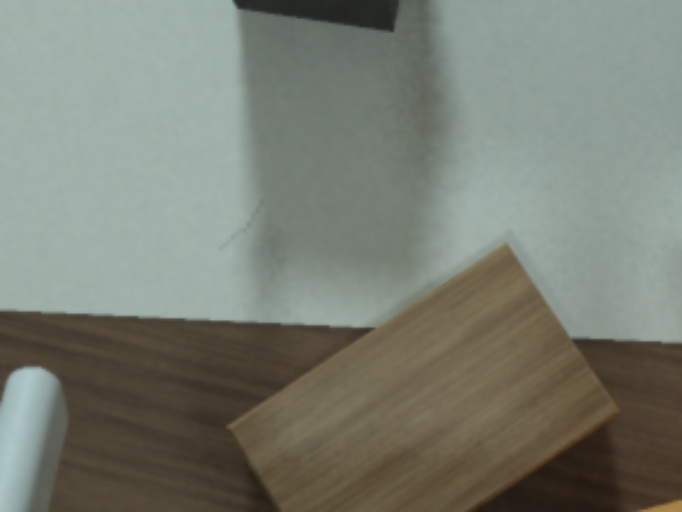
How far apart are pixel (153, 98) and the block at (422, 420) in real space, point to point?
It comes to 7.8 cm.
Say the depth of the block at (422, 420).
Around 20.9 cm.
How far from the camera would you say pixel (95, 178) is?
23.8 cm, roughly.
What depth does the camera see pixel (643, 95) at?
Its depth is about 23.1 cm.
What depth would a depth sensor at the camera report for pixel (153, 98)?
About 23.9 cm.
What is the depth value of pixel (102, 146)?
Roughly 23.9 cm.
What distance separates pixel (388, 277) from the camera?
Pixel (388, 277) sits about 23.2 cm away.
